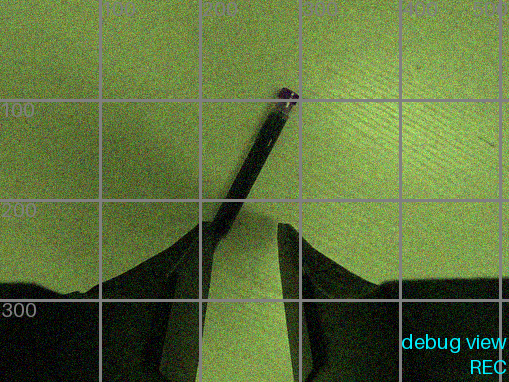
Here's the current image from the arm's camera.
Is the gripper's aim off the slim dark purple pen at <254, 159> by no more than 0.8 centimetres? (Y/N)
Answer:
N
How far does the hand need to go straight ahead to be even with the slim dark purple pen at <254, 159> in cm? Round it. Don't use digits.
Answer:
Three centimetres
